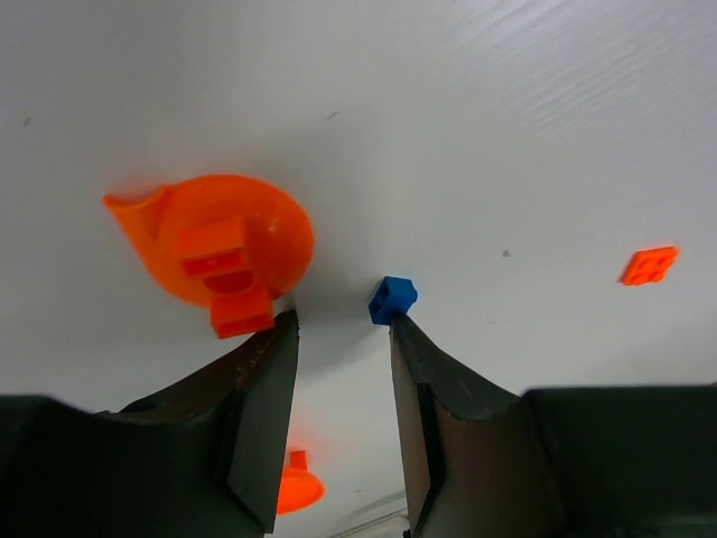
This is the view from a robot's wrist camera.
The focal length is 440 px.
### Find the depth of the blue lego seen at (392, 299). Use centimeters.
About 14.3 cm

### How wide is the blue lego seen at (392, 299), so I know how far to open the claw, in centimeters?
About 1.3 cm

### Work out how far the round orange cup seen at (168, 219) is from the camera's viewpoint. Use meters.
About 0.106 m

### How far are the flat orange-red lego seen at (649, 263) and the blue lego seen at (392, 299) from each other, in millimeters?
About 101 mm

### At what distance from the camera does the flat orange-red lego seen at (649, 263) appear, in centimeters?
About 16.4 cm

